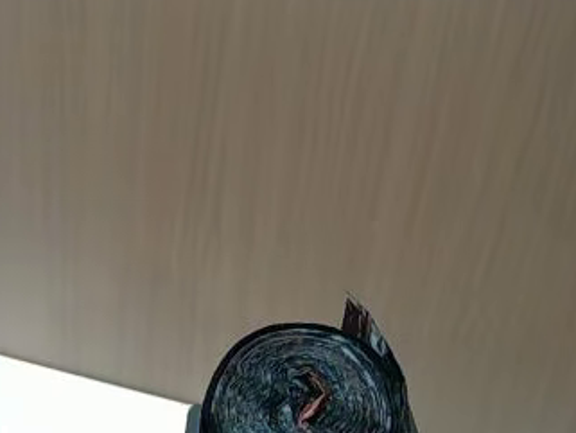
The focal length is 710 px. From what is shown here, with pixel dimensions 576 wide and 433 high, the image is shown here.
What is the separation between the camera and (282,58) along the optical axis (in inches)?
17.74

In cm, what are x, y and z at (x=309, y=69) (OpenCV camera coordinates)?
(1.4, -9.4, 44.9)

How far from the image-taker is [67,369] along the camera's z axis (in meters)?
0.580

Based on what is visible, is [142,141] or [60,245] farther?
[60,245]

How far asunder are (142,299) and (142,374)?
0.069 metres

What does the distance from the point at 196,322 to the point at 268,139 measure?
157 millimetres

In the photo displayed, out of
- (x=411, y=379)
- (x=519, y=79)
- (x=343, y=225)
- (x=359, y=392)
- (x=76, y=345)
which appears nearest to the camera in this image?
(x=359, y=392)

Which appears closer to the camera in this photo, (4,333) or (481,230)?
(481,230)

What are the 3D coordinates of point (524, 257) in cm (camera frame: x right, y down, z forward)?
(15.5, 2.7, 46.4)

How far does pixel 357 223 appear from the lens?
0.481 m

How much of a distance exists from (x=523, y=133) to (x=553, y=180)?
0.118ft

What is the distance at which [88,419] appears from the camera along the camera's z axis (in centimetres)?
53.5

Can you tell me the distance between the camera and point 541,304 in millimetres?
474

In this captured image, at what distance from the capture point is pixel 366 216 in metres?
0.478

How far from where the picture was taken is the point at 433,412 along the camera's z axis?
0.522 meters

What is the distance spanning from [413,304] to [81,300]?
0.255 m

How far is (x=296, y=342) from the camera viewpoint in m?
0.142
